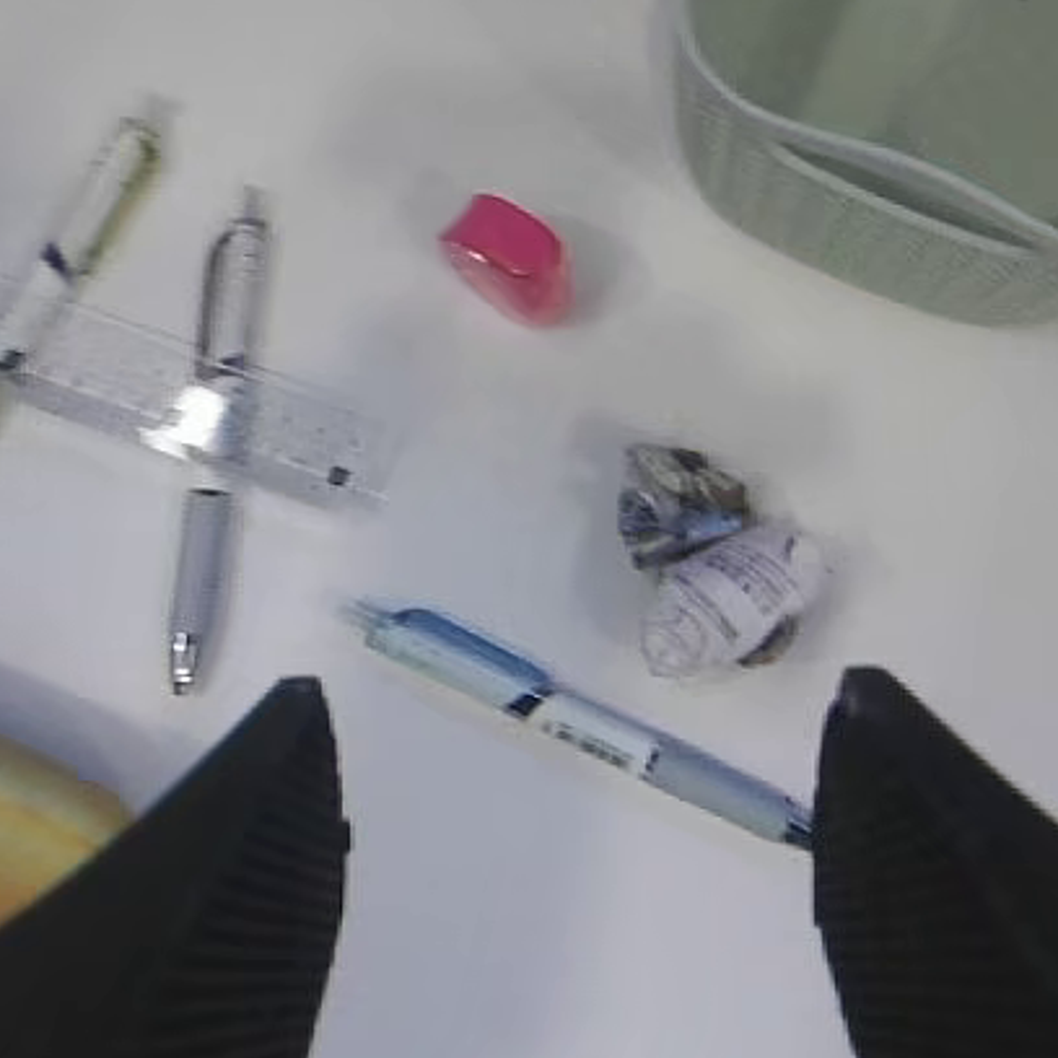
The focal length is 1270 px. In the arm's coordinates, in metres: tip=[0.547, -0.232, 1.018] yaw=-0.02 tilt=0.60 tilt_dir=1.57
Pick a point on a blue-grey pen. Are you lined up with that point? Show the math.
Blue-grey pen: at (576, 724)
Spot straight below the gripper: (561, 676)
Gap right in the picture ≈ 0.004 m
Gap up in the picture ≈ -0.013 m
Picture right, in the arm's axes = (cos(yaw), sin(yaw)) = (cos(-0.02), sin(-0.02)) = (1.000, -0.020)
Picture up, in the arm's axes = (-sin(yaw), cos(yaw)) = (0.020, 1.000)
Move = gap right · picture right + gap up · picture up = 0.004 · (1.000, -0.020) + (-0.013) · (0.020, 1.000) = (0.004, -0.013) m
Goal = tip + move = (0.547, -0.232) + (0.004, -0.013) = (0.551, -0.245) m
Length of the move = √(0.004² + (-0.013)²) = 0.014 m
Lined up (within 0.02 m)? 0.014 < 0.02, so yes
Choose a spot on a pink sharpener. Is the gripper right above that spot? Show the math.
Pink sharpener: at (504, 258)
Spot straight below the gripper: (561, 676)
Gap right in the picture ≈ -0.015 m
Gap up in the picture ≈ 0.113 m
Picture right, in the arm's axes = (cos(yaw), sin(yaw)) = (cos(-0.02), sin(-0.02)) = (1.000, -0.020)
Picture up, in the arm's axes = (-sin(yaw), cos(yaw)) = (0.020, 1.000)
Move = gap right · picture right + gap up · picture up = -0.015 · (1.000, -0.020) + 0.113 · (0.020, 1.000) = (-0.013, 0.113) m
Goal = tip + move = (0.547, -0.232) + (-0.013, 0.113) = (0.534, -0.119) m
Length of the move = √((-0.013)² + 0.113²) = 0.114 m
Lined up (within 0.02 m)? 0.114 ≥ 0.02, so no
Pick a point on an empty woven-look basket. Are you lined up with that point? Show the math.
Empty woven-look basket: at (914, 206)
Spot straight below the gripper: (561, 676)
Gap right in the picture ≈ 0.085 m
Gap up in the picture ≈ 0.112 m
Picture right, in the arm's axes = (cos(yaw), sin(yaw)) = (cos(-0.02), sin(-0.02)) = (1.000, -0.020)
Picture up, in the arm's axes = (-sin(yaw), cos(yaw)) = (0.020, 1.000)
Move = gap right · picture right + gap up · picture up = 0.085 · (1.000, -0.020) + 0.112 · (0.020, 1.000) = (0.087, 0.110) m
Goal = tip + move = (0.547, -0.232) + (0.087, 0.110) = (0.634, -0.122) m
Length of the move = √(0.087² + 0.110²) = 0.140 m
Lined up (within 0.02 m)? 0.140 ≥ 0.02, so no
